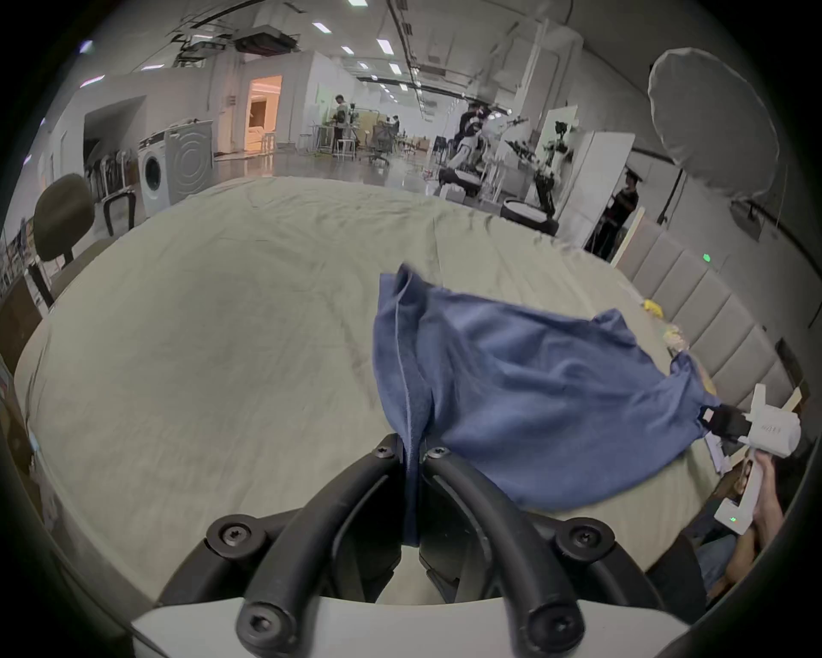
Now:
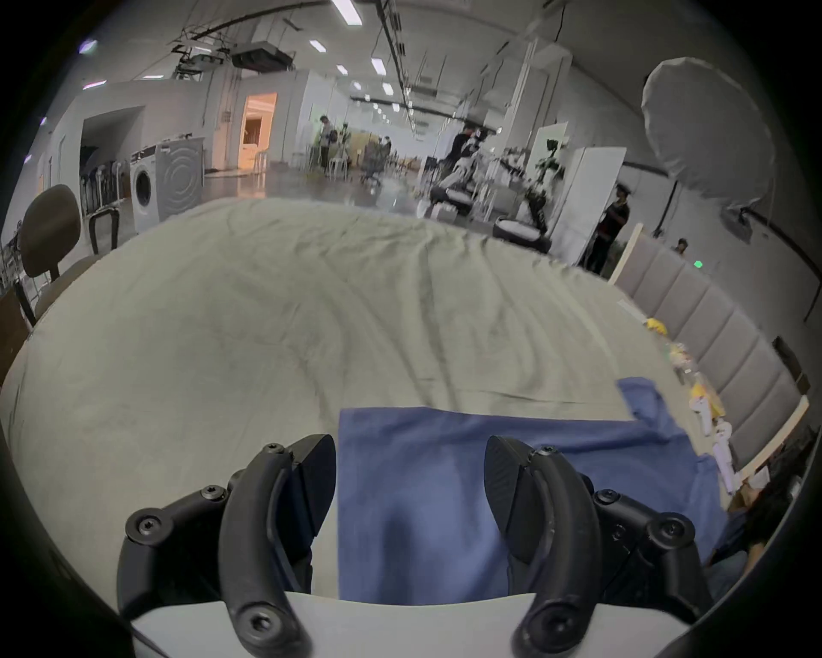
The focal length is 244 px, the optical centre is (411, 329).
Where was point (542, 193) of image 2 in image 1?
[550, 175]
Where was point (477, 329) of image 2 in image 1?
[476, 288]
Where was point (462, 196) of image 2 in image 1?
[471, 177]
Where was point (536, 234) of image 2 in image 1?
[543, 216]
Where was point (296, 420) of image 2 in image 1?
[326, 345]
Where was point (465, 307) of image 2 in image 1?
[466, 271]
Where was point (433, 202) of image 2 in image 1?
[441, 183]
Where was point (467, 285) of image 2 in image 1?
[469, 253]
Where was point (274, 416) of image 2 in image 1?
[307, 343]
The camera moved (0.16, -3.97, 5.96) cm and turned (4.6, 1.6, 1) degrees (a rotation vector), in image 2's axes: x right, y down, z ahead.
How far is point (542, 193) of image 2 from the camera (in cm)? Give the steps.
In image 1: (550, 175)
Lens distortion: too large to triangulate
Depth by eye ≈ 217.5 cm
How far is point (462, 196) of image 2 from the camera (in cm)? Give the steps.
In image 1: (471, 177)
Lens distortion: too large to triangulate
Depth by eye ≈ 348.0 cm
